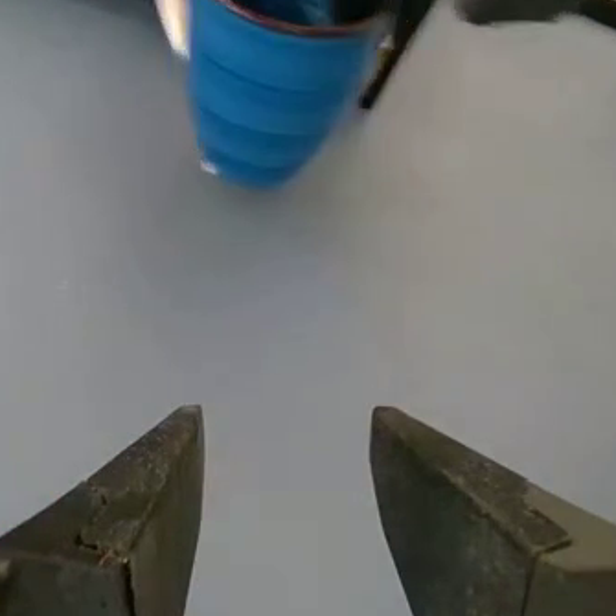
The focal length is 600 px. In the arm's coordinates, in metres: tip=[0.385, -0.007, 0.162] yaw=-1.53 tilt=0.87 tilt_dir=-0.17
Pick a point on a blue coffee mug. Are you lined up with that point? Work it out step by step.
Blue coffee mug: at (274, 83)
Going straight down, the gripper lands at: (169, 552)
Gap right in the picture ≈ 0.020 m
Gap up in the picture ≈ 0.167 m
Picture right, in the arm's axes = (cos(yaw), sin(yaw)) = (cos(-1.53), sin(-1.53)) = (0.041, -0.999)
Picture up, in the arm's axes = (-sin(yaw), cos(yaw)) = (0.999, 0.041)
Move = gap right · picture right + gap up · picture up = 0.020 · (0.041, -0.999) + 0.167 · (0.999, 0.041) = (0.168, -0.013) m
Target = tip + move = (0.385, -0.007) + (0.168, -0.013) = (0.553, -0.020) m
Length of the move = √(0.168² + (-0.013)²) = 0.169 m
Lined up (within 0.02 m)? 0.169 ≥ 0.02, so no
